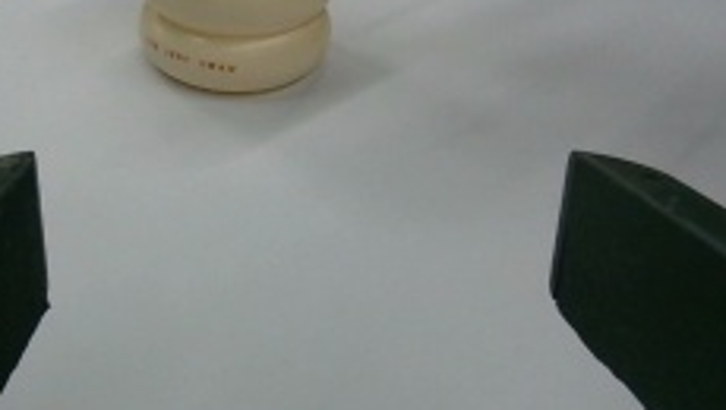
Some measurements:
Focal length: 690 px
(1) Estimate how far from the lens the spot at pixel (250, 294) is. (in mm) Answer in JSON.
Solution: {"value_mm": 247}
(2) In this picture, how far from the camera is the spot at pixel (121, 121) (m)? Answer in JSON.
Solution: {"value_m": 0.312}
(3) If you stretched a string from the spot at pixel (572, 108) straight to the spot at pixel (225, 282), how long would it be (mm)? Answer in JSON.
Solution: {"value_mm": 217}
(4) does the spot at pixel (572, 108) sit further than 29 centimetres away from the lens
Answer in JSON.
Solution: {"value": true}
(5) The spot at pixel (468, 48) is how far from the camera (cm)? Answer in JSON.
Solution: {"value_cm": 41.1}
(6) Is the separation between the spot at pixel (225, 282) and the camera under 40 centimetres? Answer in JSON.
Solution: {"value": true}
